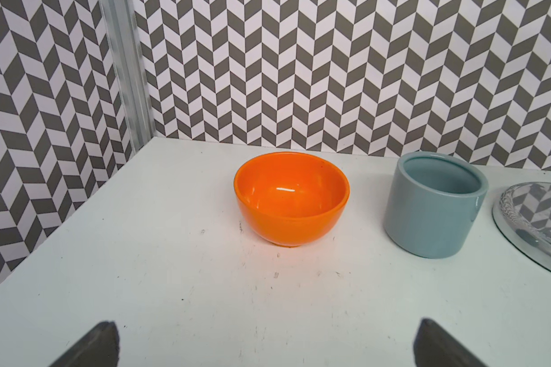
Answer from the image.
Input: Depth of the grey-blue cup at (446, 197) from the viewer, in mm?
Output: 266 mm
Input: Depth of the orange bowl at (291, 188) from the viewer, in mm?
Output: 385 mm
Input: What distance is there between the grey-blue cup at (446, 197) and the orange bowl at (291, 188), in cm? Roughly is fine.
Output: 17 cm
